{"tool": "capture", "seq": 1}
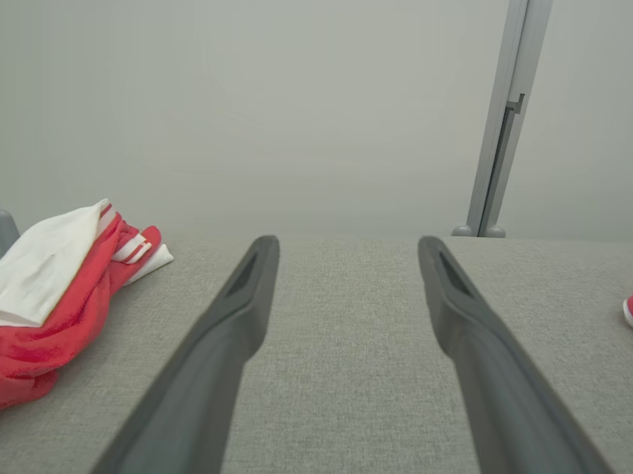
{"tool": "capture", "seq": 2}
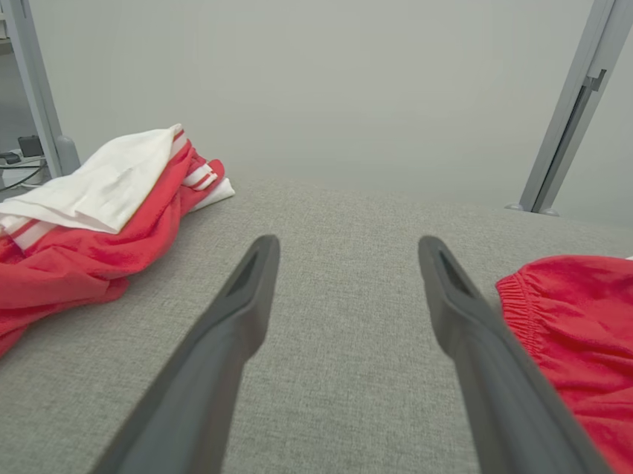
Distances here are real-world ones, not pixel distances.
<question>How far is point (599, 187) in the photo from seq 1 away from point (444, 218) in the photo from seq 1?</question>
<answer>31.4 cm</answer>
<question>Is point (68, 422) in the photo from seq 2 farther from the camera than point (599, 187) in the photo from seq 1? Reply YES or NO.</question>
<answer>NO</answer>
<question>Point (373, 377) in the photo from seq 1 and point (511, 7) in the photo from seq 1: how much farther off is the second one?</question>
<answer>29.1 cm</answer>
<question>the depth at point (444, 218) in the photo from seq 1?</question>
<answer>72.2 cm</answer>
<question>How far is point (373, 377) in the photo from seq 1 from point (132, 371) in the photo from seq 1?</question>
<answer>16.3 cm</answer>
